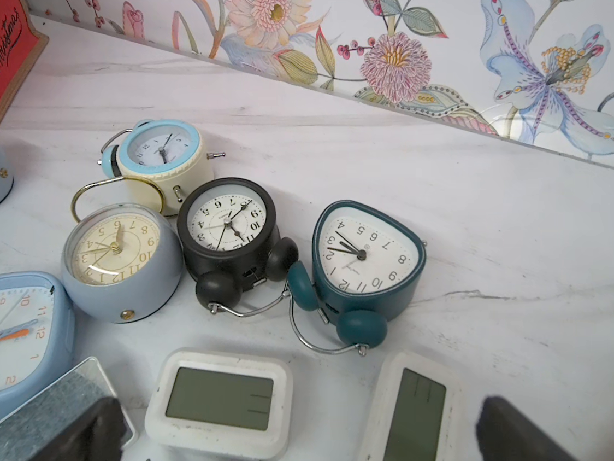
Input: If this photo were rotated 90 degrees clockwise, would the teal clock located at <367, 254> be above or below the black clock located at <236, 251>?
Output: below
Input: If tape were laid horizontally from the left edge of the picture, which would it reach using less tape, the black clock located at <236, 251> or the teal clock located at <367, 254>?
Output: the black clock
